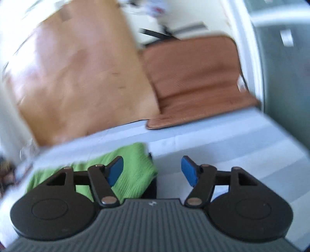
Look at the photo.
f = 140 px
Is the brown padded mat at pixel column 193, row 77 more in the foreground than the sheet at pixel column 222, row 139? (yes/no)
No

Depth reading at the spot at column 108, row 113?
56.1 cm

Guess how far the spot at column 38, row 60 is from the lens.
44.5 cm

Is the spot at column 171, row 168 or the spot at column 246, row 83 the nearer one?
The spot at column 171, row 168

